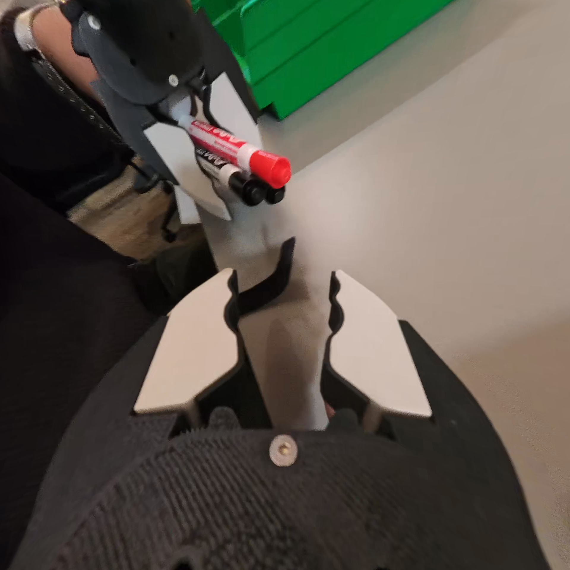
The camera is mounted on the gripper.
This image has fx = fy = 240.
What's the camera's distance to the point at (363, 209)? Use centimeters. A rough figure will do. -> About 21 centimeters
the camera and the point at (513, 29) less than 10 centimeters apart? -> No
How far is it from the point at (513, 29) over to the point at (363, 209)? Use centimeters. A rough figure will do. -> About 23 centimeters
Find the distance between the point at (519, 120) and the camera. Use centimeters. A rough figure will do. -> About 19 centimeters
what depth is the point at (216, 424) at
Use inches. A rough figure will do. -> About 2 inches
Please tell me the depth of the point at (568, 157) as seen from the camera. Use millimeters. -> About 169 millimeters
